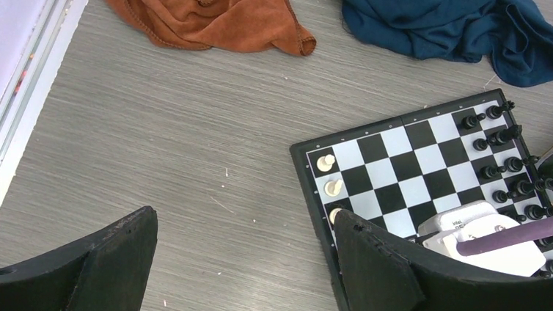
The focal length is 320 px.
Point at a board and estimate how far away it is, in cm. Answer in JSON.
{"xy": [408, 169], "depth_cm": 37.8}
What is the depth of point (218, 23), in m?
0.39
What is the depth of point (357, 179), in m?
0.37
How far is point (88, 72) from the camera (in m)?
0.40
